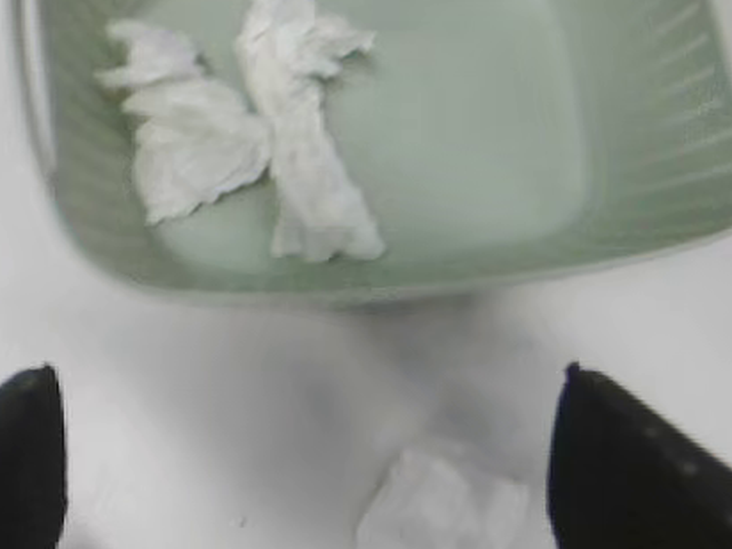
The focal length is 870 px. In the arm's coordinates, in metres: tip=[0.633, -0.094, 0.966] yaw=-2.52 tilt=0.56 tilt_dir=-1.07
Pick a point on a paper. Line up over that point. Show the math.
Paper: at (292, 47)
Spot straight below the gripper: (250, 391)
Gap right in the picture ≈ 0.015 m
Gap up in the picture ≈ 0.136 m
Picture right, in the arm's axes = (cos(yaw), sin(yaw)) = (cos(-2.52), sin(-2.52)) = (-0.813, -0.582)
Picture up, in the arm's axes = (-sin(yaw), cos(yaw)) = (0.582, -0.813)
Move = gap right × picture right + gap up × picture up = 0.015 × (-0.813, -0.582) + 0.136 × (0.582, -0.813) = (0.067, -0.119) m
New position = tip + move = (0.633, -0.094) + (0.067, -0.119) = (0.700, -0.213) m
Length of the move = √(0.067² + (-0.119)²) = 0.137 m
Already lined up (within 0.02 m)? 0.137 ≥ 0.02, so no
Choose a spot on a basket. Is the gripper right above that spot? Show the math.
Basket: at (544, 121)
Spot straight below the gripper: (250, 391)
Gap right in the picture ≈ 0.119 m
Gap up in the picture ≈ 0.110 m
Picture right, in the arm's axes = (cos(yaw), sin(yaw)) = (cos(-2.52), sin(-2.52)) = (-0.813, -0.582)
Picture up, in the arm's axes = (-sin(yaw), cos(yaw)) = (0.582, -0.813)
Move = gap right × picture right + gap up × picture up = 0.119 × (-0.813, -0.582) + 0.110 × (0.582, -0.813) = (-0.033, -0.159) m
New position = tip + move = (0.633, -0.094) + (-0.033, -0.159) = (0.600, -0.253) m
Length of the move = √((-0.033)² + (-0.159)²) = 0.162 m
Lined up (within 0.02 m)? 0.162 ≥ 0.02, so no
